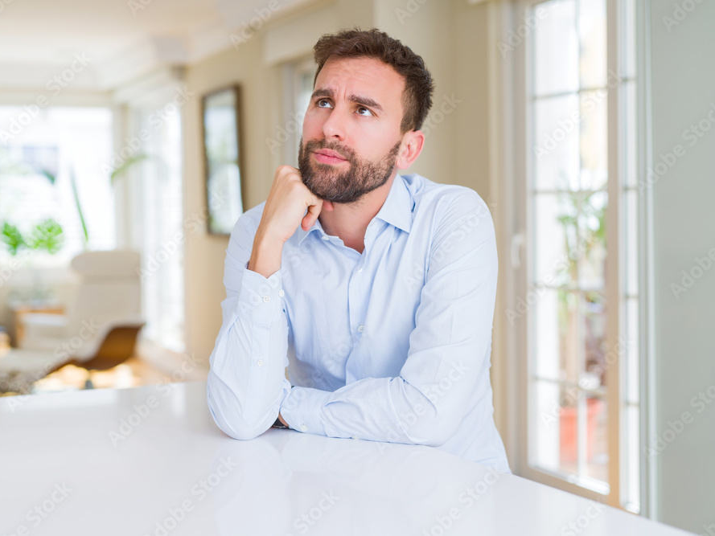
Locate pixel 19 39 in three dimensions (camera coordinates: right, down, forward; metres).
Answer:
(-2.78, -1.88, 5.90)

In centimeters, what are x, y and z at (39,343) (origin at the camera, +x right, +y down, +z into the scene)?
(-226, 54, 509)

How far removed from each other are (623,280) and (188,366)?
13.5 feet

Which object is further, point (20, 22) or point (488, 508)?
point (20, 22)

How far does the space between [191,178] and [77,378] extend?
2027mm

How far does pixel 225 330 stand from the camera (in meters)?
1.28

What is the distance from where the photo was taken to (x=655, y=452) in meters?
2.13

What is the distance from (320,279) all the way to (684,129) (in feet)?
3.94

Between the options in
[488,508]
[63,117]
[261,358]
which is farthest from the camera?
[63,117]

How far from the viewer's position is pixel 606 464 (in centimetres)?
303

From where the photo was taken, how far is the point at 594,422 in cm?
303

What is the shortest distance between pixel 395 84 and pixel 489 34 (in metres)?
1.81

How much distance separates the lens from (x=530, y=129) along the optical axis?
3046 mm

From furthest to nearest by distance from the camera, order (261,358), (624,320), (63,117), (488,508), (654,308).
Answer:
(63,117) > (624,320) > (654,308) > (261,358) > (488,508)

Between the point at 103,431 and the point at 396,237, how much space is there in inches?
26.3

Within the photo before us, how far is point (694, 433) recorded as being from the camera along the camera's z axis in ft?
6.63

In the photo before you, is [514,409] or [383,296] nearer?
[383,296]

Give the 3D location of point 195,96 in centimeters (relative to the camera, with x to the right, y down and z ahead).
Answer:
(-133, -141, 588)

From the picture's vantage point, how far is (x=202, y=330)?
5.79 m

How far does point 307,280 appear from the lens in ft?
4.80

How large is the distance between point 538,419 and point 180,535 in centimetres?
260

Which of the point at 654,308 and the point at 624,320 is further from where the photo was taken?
the point at 624,320

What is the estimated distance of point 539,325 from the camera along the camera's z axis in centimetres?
308
